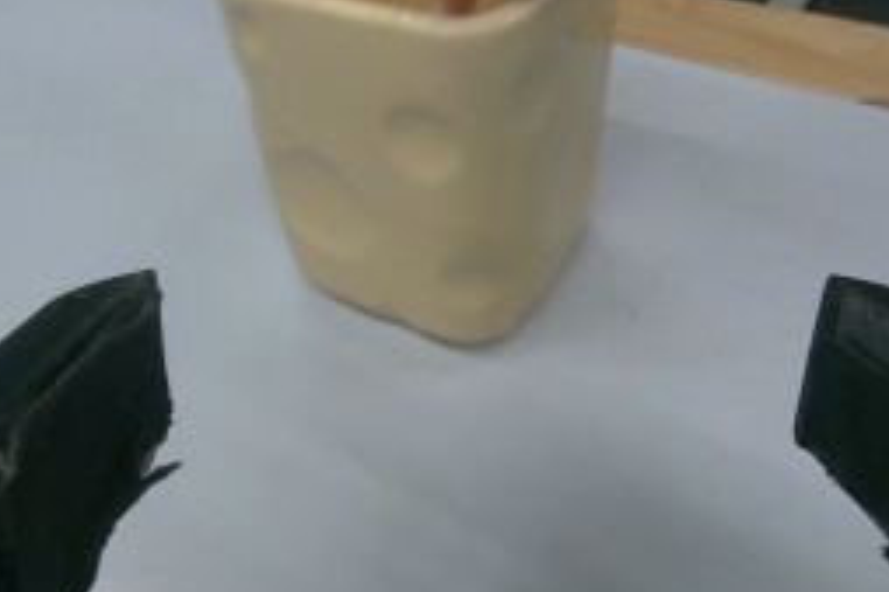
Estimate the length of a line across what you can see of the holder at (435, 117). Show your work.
Real size ~ 9.7 cm
Opposite edges: (248, 81), (602, 122)
Size in the image = sqrt((602 - 248)**2 + (122 - 81)**2) = 356 px
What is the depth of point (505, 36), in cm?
15.4
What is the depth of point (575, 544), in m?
0.19
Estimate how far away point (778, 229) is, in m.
0.25
